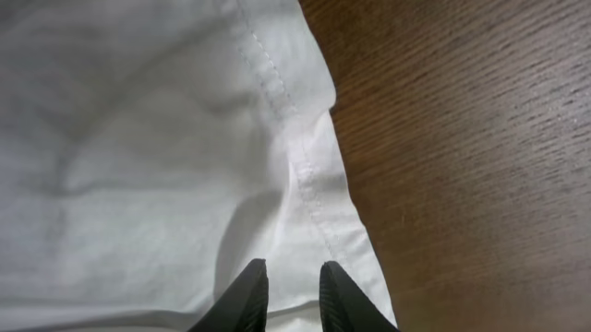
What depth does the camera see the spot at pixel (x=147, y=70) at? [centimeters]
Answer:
About 10.9 cm
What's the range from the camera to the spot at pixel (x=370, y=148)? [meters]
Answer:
About 0.117 m
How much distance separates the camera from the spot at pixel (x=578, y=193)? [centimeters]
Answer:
About 11.4 cm
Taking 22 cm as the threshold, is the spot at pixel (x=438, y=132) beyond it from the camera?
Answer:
No
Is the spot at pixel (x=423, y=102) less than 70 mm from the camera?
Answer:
No
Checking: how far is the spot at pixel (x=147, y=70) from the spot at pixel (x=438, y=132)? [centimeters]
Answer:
About 10.9 cm
